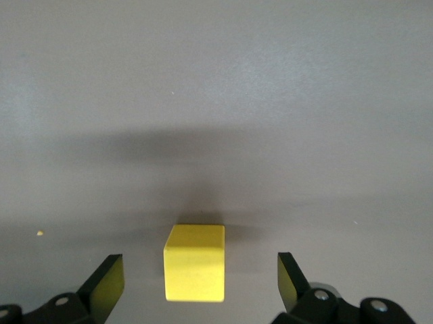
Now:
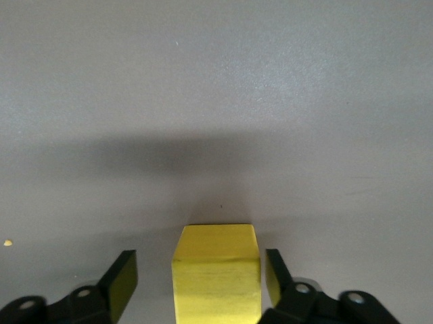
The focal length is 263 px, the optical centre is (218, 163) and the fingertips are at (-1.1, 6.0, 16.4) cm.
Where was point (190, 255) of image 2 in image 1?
[178, 246]
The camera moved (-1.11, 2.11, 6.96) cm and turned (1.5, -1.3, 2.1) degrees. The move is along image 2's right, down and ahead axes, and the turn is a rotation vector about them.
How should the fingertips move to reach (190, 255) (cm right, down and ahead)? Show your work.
Match in image 1: (178, 246)
Lens distortion: small
Without the rotation = (178, 246) rotated by (-1.5, 1.3, -2.1) degrees = (187, 255)
Disparity in x = 187 − 190 = -3 px, too small to triangulate
Depth ≈ 14.4 cm
Right of the camera = (x − centre x) × depth ÷ focal length = (190 − 218) × 14.4 ÷ 263 = -1.5 cm
Down from the camera = (y − centre y) × depth ÷ focal length = (255 − 163) × 14.4 ÷ 263 = 5.0 cm
Offset = (right, down, depth) − fingertips = (-1.5, 5.0, 14.4) − (-1.1, 6.0, 16.4) = (-0.4, -1.0, -2.0) cm
Between the fingers? maybe
